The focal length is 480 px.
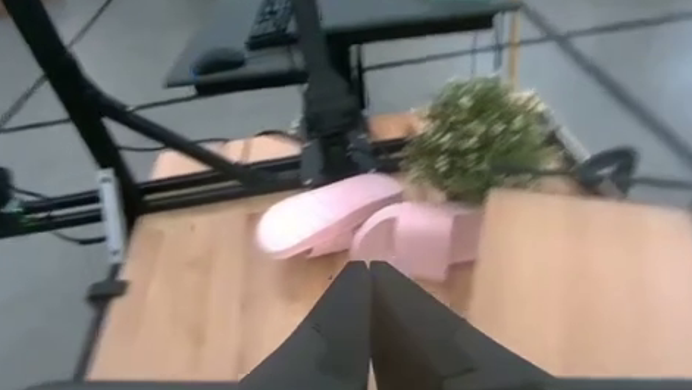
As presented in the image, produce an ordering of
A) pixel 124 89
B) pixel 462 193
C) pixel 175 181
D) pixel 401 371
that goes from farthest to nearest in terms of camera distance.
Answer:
pixel 124 89 → pixel 175 181 → pixel 462 193 → pixel 401 371

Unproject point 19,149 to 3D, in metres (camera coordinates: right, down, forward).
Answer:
(-2.052, -0.287, 2.900)

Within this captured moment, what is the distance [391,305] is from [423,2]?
3.307 feet

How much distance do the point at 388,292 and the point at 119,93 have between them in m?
3.445

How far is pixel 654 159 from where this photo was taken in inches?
81.21

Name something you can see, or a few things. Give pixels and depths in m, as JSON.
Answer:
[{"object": "small green plant", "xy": [479, 140], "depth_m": 0.573}]

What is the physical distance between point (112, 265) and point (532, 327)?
2.060 feet

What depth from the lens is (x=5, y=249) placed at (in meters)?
2.146

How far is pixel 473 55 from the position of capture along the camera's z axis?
294.8cm

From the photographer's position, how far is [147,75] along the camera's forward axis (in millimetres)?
3265

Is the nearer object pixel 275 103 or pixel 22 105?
pixel 275 103

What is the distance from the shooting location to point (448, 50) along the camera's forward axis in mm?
3024

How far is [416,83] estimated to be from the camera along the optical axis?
2.785 m

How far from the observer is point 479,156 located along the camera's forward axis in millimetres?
576

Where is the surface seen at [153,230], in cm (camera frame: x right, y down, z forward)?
(-32.9, 6.0, 80.1)

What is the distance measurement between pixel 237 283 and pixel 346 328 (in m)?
0.646

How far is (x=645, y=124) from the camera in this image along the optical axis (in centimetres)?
224.3

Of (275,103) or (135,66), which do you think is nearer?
(275,103)
